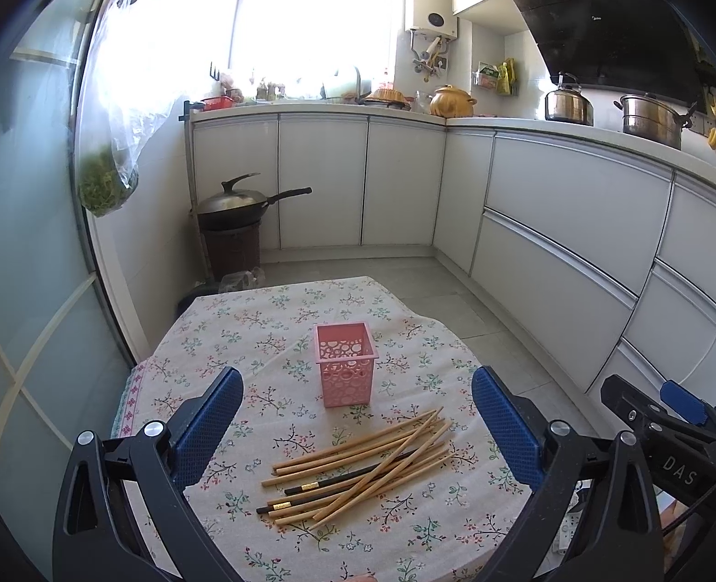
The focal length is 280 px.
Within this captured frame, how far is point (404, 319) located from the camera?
57.3cm

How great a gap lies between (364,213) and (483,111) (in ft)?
3.403

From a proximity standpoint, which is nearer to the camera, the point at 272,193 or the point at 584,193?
the point at 584,193

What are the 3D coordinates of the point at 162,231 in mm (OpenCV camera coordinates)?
(-669, -204, 787)

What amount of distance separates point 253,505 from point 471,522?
0.254 m

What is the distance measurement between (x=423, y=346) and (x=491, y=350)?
528 mm

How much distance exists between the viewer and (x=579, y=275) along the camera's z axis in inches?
24.29

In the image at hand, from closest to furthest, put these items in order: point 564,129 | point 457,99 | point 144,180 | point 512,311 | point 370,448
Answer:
point 370,448 → point 564,129 → point 144,180 → point 512,311 → point 457,99

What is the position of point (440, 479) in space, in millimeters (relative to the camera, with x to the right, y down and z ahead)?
(103, 235, 285)

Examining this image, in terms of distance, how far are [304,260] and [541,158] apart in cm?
115.5

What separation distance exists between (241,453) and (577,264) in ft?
2.888

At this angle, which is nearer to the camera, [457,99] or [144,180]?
[144,180]

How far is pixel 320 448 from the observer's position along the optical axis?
32.3 centimetres

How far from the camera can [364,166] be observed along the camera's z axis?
122.5 cm

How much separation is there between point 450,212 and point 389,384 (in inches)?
42.89

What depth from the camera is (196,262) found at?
112.9cm

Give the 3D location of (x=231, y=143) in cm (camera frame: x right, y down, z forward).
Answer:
(-55.4, -64.7, 103.0)

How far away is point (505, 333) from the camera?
98.5 cm

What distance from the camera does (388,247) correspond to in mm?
1480

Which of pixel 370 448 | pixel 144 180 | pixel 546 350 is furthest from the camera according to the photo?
pixel 546 350

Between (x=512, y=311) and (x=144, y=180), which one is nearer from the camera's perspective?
(x=144, y=180)

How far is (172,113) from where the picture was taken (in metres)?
0.713

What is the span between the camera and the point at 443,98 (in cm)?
108.8
